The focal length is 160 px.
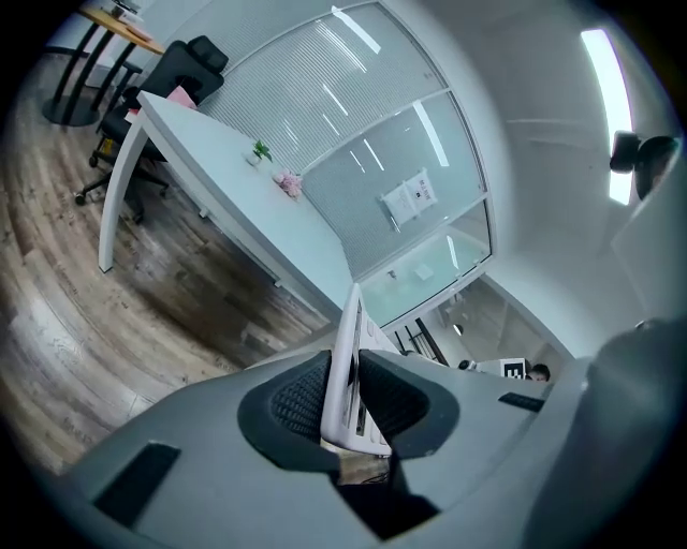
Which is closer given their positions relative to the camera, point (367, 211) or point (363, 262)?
point (367, 211)

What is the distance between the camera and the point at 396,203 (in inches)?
53.61

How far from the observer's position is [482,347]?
4431 mm

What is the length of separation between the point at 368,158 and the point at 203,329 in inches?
65.37

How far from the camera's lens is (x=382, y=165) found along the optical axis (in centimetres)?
119.2

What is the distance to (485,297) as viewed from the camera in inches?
153.13

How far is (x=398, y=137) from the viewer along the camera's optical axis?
107.6 cm

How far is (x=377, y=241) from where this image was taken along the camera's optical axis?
155.9 cm

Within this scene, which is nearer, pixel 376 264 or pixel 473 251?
pixel 376 264

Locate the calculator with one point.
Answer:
[349, 359]

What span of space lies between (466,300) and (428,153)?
4.955 meters

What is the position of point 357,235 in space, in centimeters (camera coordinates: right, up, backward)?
(13.8, 36.4, -149.7)

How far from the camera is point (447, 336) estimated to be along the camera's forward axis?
5.231m

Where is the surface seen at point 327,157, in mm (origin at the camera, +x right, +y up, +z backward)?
(-121, 922, -1112)

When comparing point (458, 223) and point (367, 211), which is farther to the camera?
point (458, 223)

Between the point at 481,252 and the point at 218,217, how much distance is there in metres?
2.890

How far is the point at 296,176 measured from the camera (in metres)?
0.745

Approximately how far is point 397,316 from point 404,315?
0.310 feet
